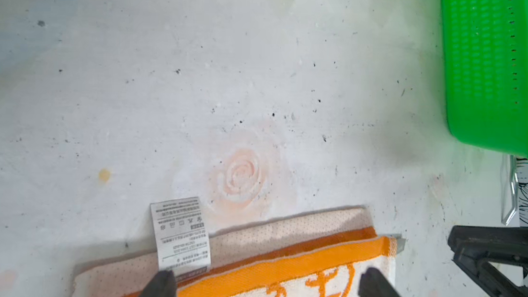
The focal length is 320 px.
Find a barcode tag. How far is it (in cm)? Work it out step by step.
Pixel: (183, 241)
Opposite edges: (156, 242), (208, 235)
Size in the image = sqrt((208 - 156)**2 + (242 - 235)**2) = 52 px
Physical size ~ 3.1 cm
Distance from the camera = focal length * physical size / size in the image = 320 * 3.1 / 52 = 19.1 cm
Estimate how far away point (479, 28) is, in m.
0.369
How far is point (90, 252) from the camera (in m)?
0.169
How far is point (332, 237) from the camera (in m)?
0.277
